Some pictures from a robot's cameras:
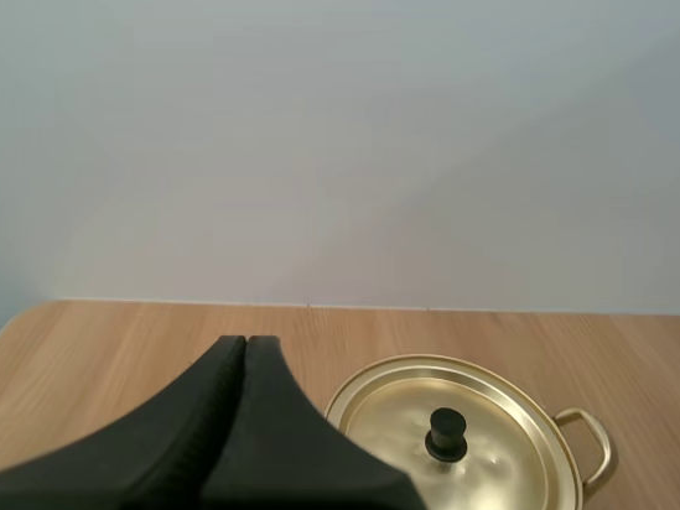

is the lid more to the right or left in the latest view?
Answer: right
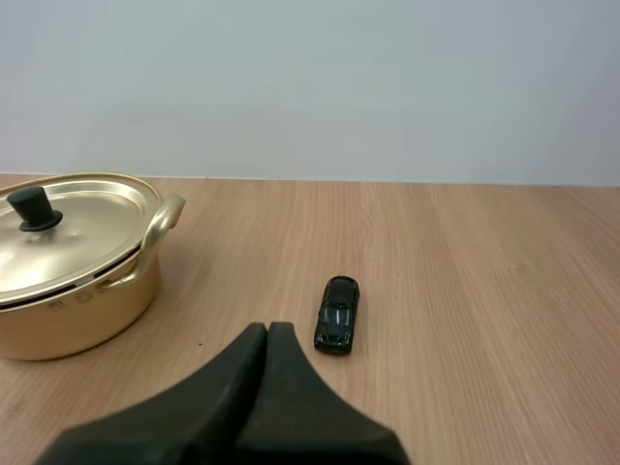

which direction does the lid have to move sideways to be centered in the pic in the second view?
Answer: right
